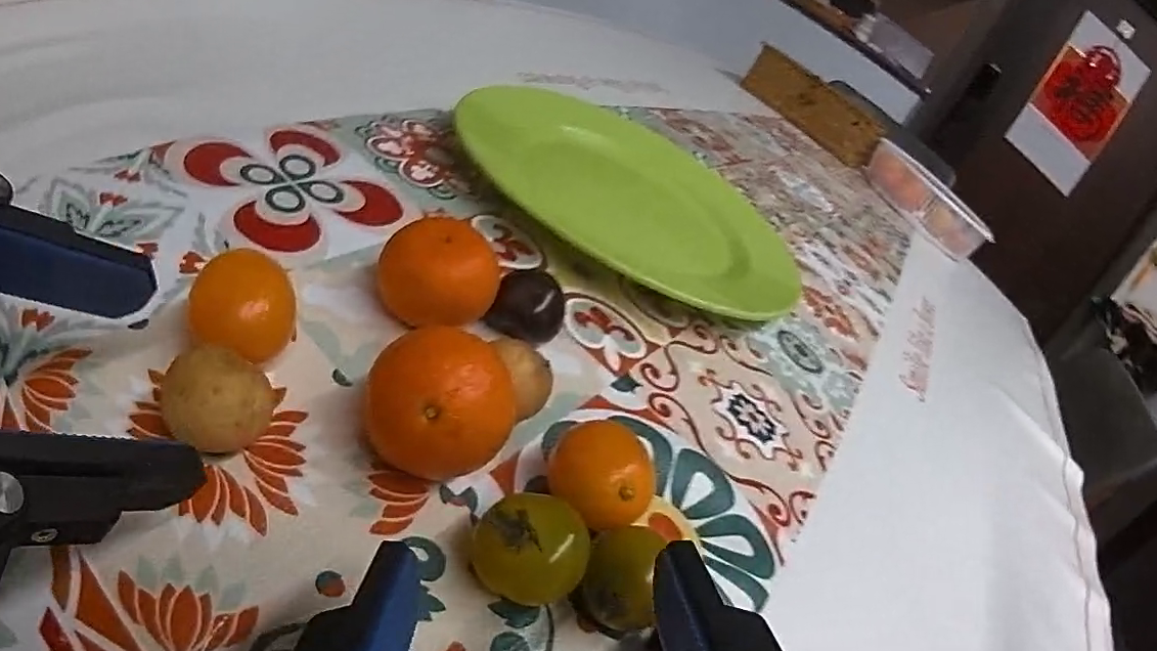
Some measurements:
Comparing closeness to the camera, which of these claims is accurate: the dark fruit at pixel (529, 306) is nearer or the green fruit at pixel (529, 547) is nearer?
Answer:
the green fruit is nearer
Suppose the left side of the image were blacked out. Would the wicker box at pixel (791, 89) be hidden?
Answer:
no
